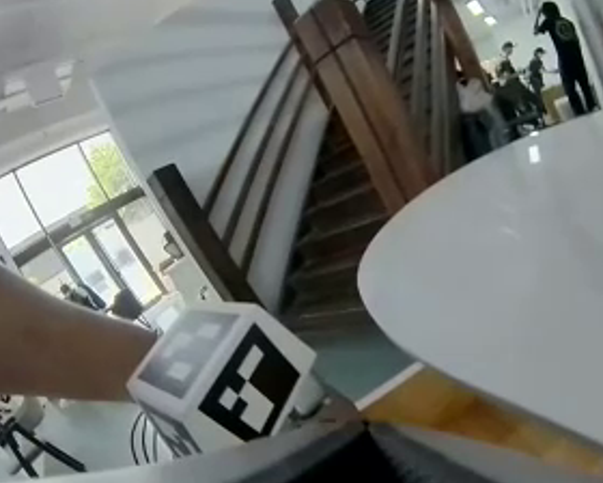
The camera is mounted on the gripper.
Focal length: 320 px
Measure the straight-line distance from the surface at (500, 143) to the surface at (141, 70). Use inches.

Roughly 97.5 in.

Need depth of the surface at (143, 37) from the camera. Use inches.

Depth: 80.9 in.

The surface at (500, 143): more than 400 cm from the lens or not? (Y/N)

N

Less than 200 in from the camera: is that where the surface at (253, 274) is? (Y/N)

Y

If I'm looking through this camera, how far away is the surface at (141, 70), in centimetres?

About 201.6 cm from the camera.

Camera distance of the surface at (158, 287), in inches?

Somewhere near 296.5 in.

